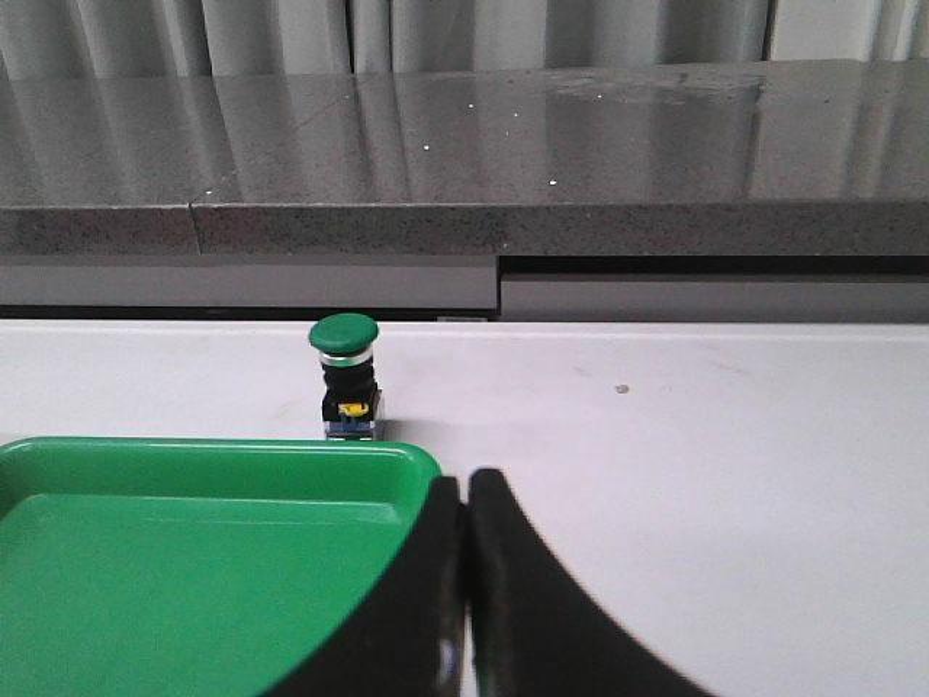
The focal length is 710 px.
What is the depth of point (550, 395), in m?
0.464
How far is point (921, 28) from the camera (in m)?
0.965
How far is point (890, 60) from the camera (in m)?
0.977
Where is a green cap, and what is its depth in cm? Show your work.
Position in the image: (346, 333)
Edges: (309, 333), (378, 333)
Size in the image = 378 - 309 = 69 px
Physical size ≈ 3.7 cm
Distance from the camera = focal length × physical size / size in the image = 710 × 3.7 / 69 = 38.1 cm
